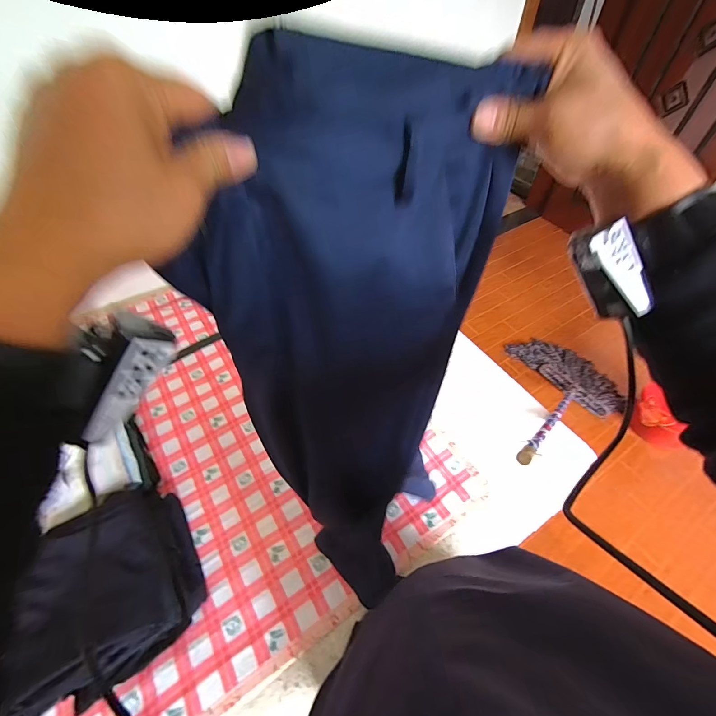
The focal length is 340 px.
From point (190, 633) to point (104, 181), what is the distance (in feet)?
2.81

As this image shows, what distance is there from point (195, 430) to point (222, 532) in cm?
29.5

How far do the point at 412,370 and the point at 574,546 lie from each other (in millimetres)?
1210

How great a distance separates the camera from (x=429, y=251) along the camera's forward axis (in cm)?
26.6

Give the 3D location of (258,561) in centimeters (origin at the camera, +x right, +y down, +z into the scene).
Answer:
(-21.8, 44.8, 74.6)

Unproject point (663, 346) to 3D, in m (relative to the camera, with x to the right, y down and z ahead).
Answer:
(0.230, -0.008, 0.255)

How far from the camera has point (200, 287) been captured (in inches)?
8.57

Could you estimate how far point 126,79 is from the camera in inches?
5.01

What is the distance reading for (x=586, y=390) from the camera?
1.49 meters

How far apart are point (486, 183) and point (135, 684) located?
3.203ft

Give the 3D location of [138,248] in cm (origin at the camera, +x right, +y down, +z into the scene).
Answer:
(-9.2, -4.6, 14.2)

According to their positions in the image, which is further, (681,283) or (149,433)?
(149,433)

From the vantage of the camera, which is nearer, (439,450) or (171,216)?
(171,216)

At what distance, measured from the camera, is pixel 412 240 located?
0.841 ft

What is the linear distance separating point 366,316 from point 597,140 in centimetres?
19.4

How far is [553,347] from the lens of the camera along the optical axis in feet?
5.43

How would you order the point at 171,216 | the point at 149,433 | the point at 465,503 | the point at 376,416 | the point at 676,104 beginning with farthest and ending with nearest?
the point at 676,104 → the point at 149,433 → the point at 465,503 → the point at 376,416 → the point at 171,216

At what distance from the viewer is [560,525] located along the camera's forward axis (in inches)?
47.75

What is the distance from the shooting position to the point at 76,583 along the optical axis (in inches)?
23.30

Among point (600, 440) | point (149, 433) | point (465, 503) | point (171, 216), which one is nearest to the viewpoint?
point (171, 216)

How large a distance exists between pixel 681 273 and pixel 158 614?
0.88 m

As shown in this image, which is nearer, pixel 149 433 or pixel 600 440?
pixel 149 433

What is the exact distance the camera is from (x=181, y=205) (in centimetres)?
15.1
